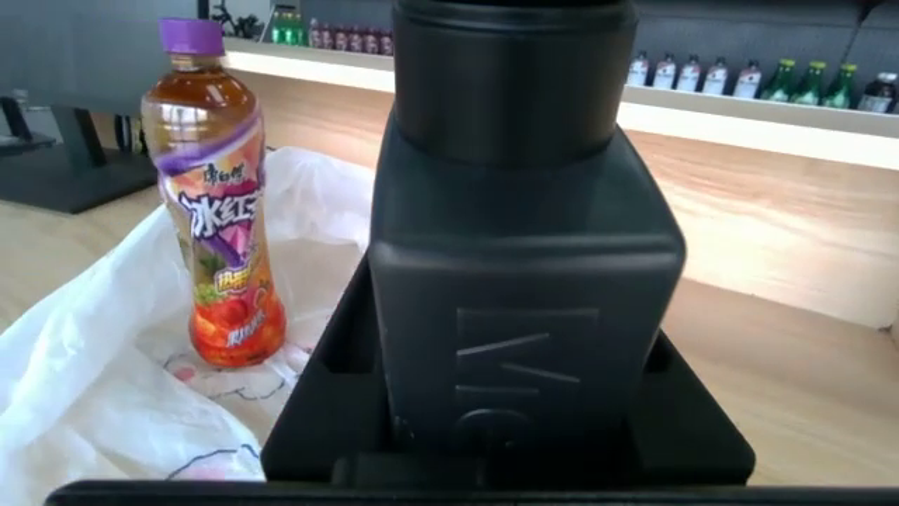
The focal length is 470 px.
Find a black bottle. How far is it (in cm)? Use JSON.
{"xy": [526, 252], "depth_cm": 5.2}
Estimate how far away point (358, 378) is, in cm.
7.9
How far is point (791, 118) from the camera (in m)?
0.332
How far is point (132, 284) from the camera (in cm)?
31.7
